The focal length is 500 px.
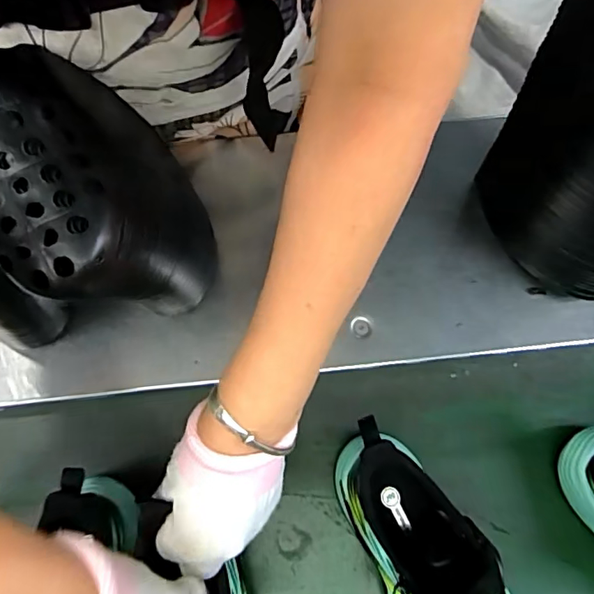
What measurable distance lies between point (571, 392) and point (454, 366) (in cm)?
10.1

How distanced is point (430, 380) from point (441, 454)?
6.0 centimetres

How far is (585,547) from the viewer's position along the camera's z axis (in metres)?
0.40

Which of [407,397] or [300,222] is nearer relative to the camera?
[300,222]

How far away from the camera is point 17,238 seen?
0.24 meters

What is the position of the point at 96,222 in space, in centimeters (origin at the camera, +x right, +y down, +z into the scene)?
(-9.8, -3.8, 24.6)

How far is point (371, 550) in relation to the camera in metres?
0.36

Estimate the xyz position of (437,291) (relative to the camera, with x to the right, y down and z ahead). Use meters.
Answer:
(0.125, -0.007, 0.447)

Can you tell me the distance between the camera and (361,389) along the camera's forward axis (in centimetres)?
44.6

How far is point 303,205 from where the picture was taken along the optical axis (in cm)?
25.2

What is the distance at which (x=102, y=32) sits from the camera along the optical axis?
0.27 meters

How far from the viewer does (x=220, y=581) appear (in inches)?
13.13

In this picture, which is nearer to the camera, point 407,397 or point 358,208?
point 358,208

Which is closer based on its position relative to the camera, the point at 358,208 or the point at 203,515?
the point at 358,208

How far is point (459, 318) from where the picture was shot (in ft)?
1.43

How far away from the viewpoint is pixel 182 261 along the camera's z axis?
1.102 feet

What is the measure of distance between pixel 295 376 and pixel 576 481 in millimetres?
259

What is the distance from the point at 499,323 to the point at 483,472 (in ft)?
0.40

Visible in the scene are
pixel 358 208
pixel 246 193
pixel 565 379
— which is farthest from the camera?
pixel 246 193

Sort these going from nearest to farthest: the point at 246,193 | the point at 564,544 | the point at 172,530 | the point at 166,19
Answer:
the point at 166,19, the point at 172,530, the point at 564,544, the point at 246,193

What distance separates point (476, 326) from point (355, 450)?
0.486ft

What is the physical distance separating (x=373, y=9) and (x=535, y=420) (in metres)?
0.36

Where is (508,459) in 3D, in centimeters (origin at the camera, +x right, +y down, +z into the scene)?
(17.4, 13.1, 42.3)
